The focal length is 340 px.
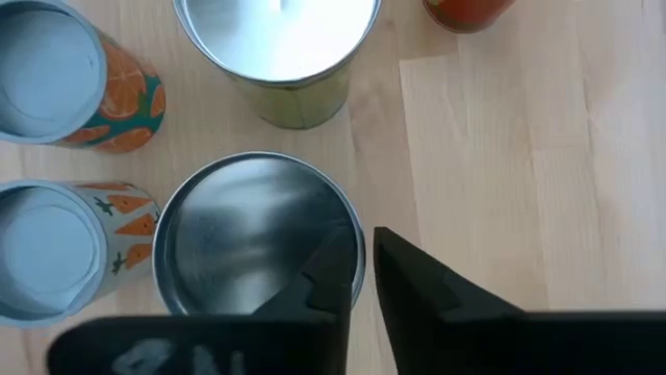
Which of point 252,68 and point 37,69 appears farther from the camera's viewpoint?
point 37,69

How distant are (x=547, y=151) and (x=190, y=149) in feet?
0.849

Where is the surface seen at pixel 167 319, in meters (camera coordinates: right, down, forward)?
(-0.017, 0.014, 0.035)

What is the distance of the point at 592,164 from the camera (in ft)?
0.863

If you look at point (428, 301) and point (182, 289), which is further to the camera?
point (182, 289)

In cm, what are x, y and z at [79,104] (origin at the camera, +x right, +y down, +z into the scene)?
(-11.5, -3.7, 15.4)

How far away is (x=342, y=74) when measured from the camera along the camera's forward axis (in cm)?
13.4

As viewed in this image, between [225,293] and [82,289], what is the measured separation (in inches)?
3.39

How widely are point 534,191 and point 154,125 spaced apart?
0.271 metres

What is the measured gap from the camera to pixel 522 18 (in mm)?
259

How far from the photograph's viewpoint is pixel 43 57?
0.502 ft

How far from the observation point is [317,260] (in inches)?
3.17

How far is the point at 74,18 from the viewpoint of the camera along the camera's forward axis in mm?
150

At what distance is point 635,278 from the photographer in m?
0.265

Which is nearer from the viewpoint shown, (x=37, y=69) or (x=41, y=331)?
(x=37, y=69)

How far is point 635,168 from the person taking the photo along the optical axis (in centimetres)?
26.4

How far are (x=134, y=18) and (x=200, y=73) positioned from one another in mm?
51

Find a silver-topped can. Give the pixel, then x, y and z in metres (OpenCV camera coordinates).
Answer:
[251,234], at (-0.026, 0.016, 0.112)
